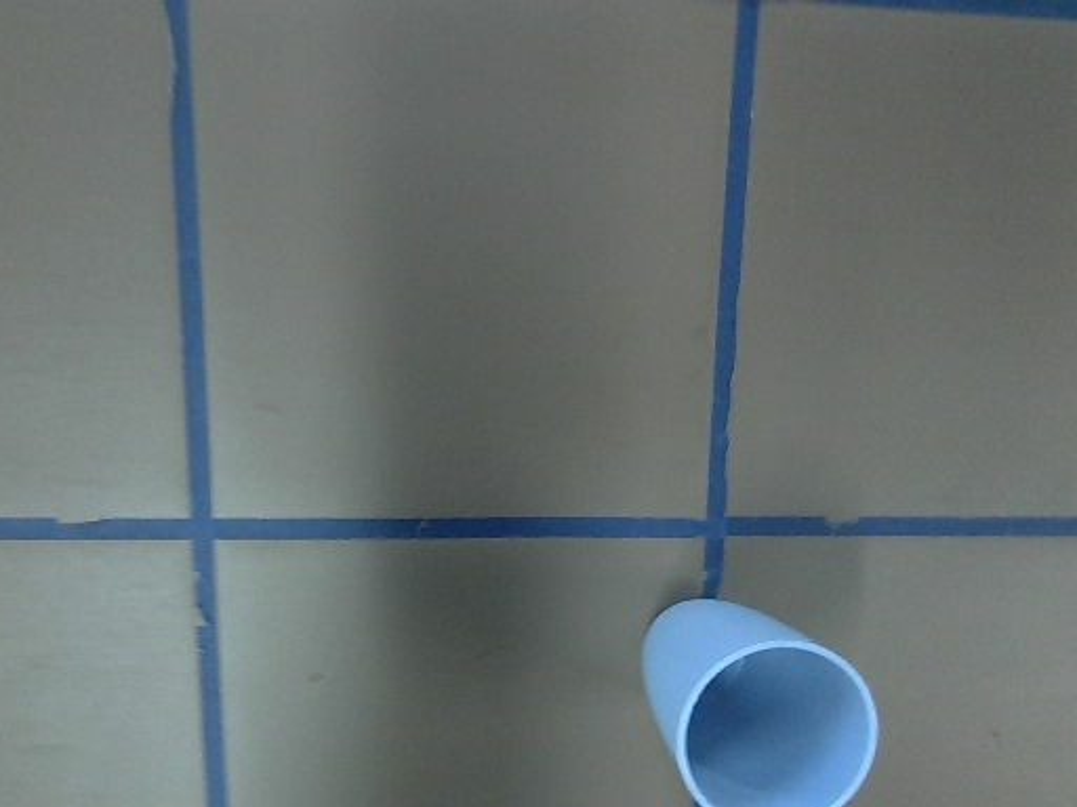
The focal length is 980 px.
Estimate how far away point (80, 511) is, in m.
0.443
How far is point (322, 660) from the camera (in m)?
0.464
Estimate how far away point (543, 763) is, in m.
0.482
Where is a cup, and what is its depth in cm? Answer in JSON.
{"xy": [764, 715], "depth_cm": 44.9}
